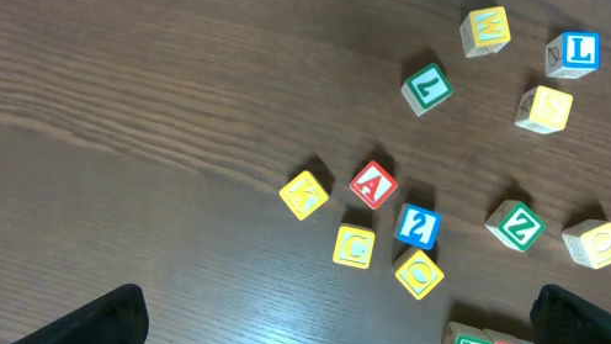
- Under 20 cm from the camera, the point at (598, 144)? Write 1 for yes and 0 for no.
- 0
- Under 50 cm from the camera, the point at (91, 96)? Write 1 for yes and 0 for no.
- 1
- Under 50 cm from the camera, the point at (8, 333)? Write 1 for yes and 0 for no.
- 1
- Under 50 cm from the camera, the point at (165, 31)? Write 1 for yes and 0 for no.
- 1
